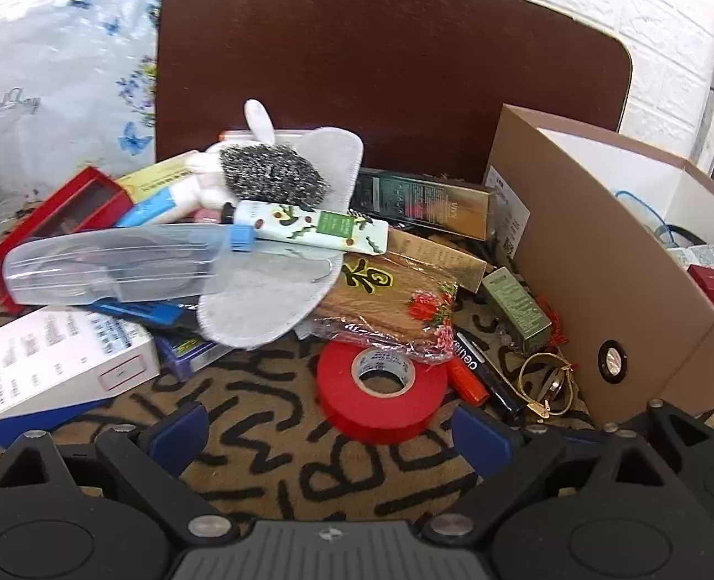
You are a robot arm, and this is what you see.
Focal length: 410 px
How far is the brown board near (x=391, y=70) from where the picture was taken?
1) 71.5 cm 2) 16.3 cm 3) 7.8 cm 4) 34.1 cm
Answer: 4)
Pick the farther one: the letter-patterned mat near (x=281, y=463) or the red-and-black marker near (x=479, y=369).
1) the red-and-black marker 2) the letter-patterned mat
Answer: 1)
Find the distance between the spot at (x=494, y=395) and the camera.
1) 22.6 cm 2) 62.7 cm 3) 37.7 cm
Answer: 1)
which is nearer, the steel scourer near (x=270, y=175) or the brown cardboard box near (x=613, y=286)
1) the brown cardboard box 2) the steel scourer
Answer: 1)
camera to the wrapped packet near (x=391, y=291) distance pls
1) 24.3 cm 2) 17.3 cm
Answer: 1)
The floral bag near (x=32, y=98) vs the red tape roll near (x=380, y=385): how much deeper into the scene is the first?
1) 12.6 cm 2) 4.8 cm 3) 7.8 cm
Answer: 3)
